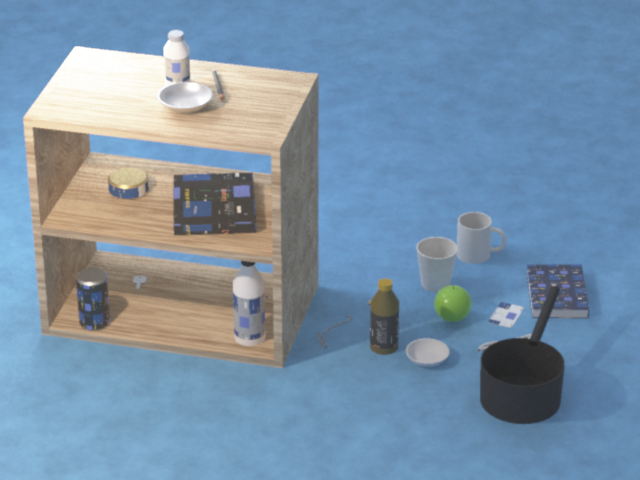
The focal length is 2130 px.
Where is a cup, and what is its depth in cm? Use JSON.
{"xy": [436, 262], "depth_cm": 463.5}
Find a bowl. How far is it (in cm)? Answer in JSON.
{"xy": [185, 97], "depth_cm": 433.4}
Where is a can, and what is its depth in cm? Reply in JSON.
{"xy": [128, 183], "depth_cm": 448.4}
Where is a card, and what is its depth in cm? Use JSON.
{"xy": [506, 315], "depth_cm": 461.2}
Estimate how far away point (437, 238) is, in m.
4.703
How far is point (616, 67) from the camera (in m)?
5.588
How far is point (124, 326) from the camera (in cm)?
454.7
